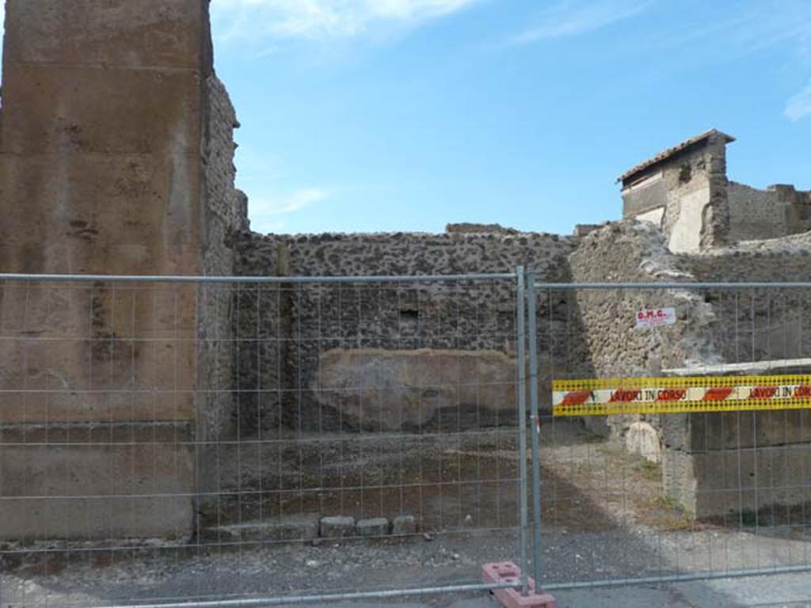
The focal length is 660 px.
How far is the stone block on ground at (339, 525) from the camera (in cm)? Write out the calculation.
Edges: (319, 528), (355, 525)
True size ≈ 31.9 cm
Apparent size = sqrt((355 - 319)^2 + (528 - 525)^2) = 36 px
Distance = focal length * true size / apparent size = 660 * 31.9 / 36 = 584.8 cm
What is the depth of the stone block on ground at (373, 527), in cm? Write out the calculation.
Edges: (356, 528), (390, 526)
True size ≈ 30.4 cm
Apparent size = sqrt((390 - 356)^2 + (528 - 526)^2) = 34 px
Distance = focal length * true size / apparent size = 660 * 30.4 / 34 = 590.1 cm
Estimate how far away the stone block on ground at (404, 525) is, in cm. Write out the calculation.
Edges: (392, 525), (418, 525)
True size ≈ 23.2 cm
Apparent size = 418 - 392 = 26 px
Distance = focal length * true size / apparent size = 660 * 23.2 / 26 = 588.9 cm
